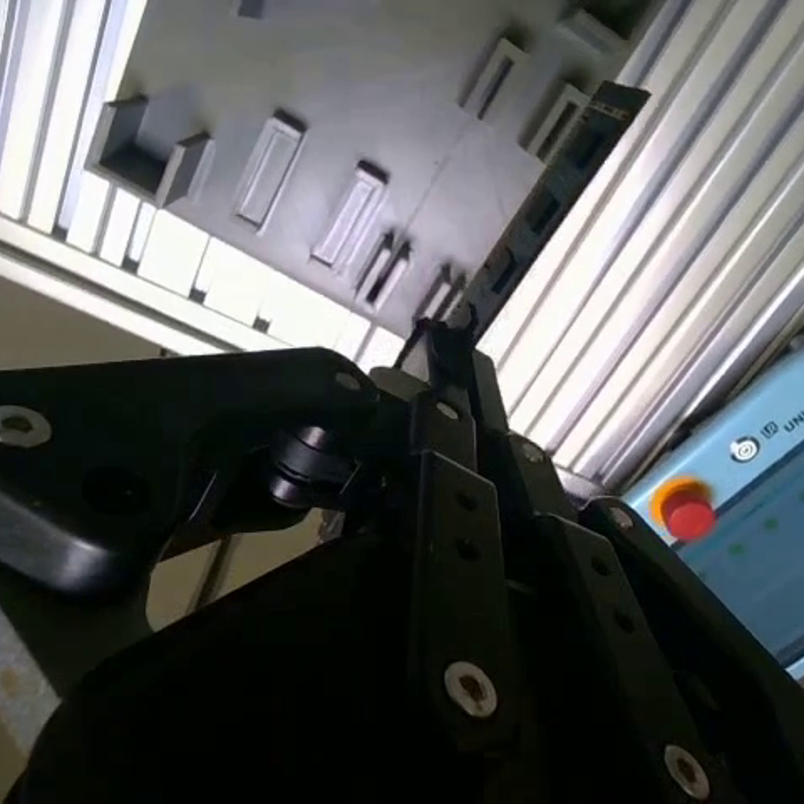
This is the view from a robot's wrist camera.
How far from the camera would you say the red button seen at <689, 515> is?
38.2 centimeters

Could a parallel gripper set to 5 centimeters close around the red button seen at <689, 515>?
yes

